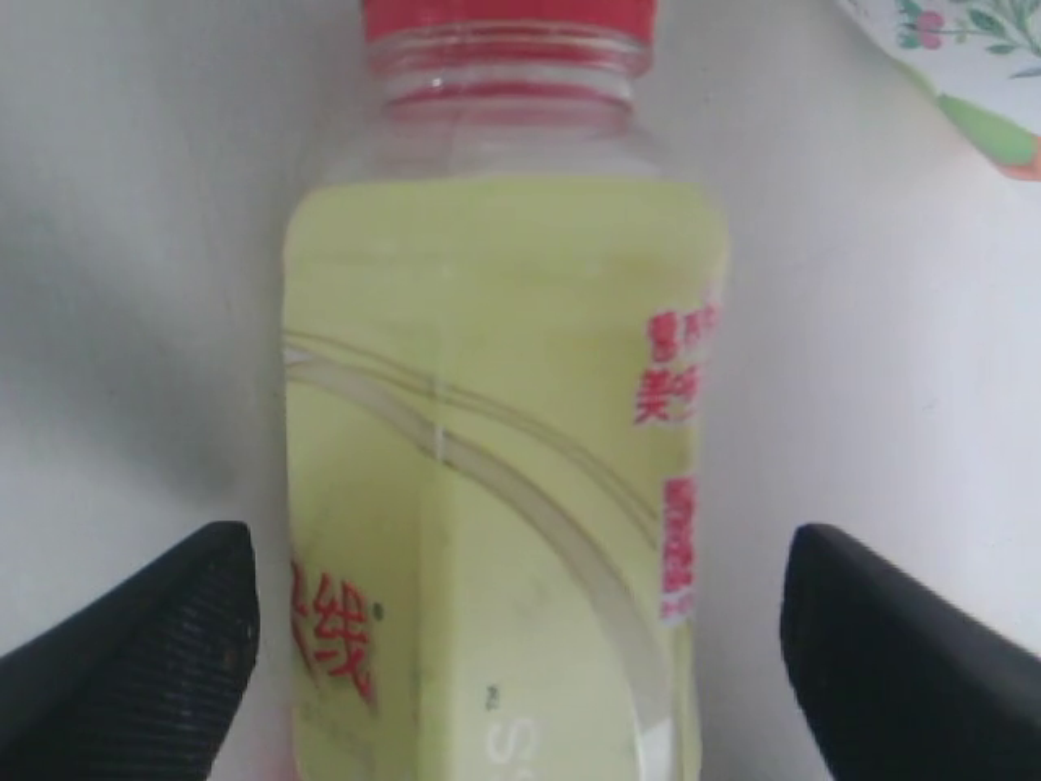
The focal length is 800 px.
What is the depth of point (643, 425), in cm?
9.9
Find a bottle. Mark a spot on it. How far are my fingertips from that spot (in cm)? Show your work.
Where the fingertips would meet: pixel (527, 583), depth ≈ 12.0 cm
Bottle: pixel (505, 272), depth ≈ 9.1 cm
Ahead = object depth - fingertip depth = 9.1 - 12.0 = -2.9 cm
Right of the fingertips ≈ -0.3 cm
Down from the fingertips ≈ -4.3 cm
Distance = sqrt(ahead^2 + right^2 + down^2) = sqrt((-2.9)^2 + (-0.3)^2 + (-4.3)^2) = 5.2 cm
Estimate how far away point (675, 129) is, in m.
0.169
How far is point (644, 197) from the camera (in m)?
0.098
